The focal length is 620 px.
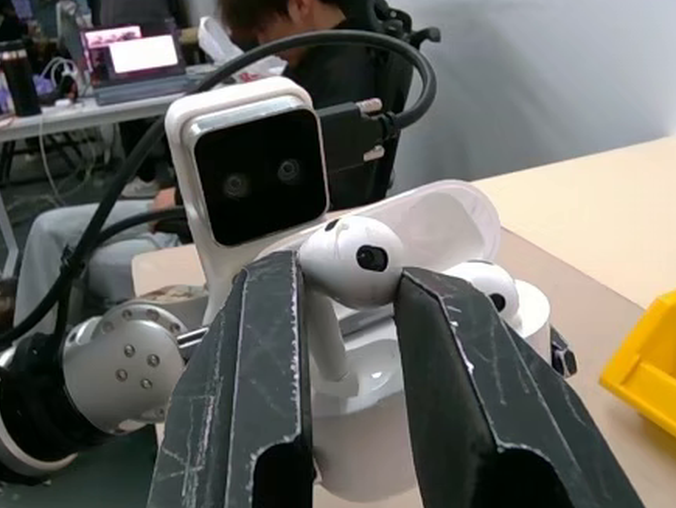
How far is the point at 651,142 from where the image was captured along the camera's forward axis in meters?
0.896

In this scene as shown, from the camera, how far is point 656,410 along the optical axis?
34.7 centimetres

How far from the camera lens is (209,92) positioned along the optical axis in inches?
7.49

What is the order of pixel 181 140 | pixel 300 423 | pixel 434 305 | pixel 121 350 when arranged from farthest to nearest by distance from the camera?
1. pixel 121 350
2. pixel 181 140
3. pixel 434 305
4. pixel 300 423

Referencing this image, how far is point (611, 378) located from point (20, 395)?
321 millimetres

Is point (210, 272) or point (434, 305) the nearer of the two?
point (434, 305)

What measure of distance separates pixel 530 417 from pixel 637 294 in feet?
1.654

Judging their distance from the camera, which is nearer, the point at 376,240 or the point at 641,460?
the point at 376,240

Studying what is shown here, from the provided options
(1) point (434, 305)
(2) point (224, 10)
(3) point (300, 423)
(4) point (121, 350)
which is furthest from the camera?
(2) point (224, 10)

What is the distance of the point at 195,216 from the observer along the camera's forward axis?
190 millimetres

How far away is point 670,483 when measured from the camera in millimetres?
326

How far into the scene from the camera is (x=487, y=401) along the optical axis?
0.213 ft

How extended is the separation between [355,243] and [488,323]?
0.091 feet

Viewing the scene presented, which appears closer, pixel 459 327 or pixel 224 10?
pixel 459 327

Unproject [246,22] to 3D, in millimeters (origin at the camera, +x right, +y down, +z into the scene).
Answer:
(-170, -429, 1118)

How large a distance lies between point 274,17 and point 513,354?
1131 mm

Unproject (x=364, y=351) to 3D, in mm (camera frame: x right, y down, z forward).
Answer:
(6, 23, 148)

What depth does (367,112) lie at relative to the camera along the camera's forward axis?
0.693ft

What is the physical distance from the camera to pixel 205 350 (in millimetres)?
69

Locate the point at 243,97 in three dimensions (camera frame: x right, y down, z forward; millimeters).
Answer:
(-29, -49, 187)

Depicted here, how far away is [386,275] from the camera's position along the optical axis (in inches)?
3.77

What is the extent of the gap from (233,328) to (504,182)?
76.6 centimetres

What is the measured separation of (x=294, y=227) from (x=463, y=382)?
0.136 meters
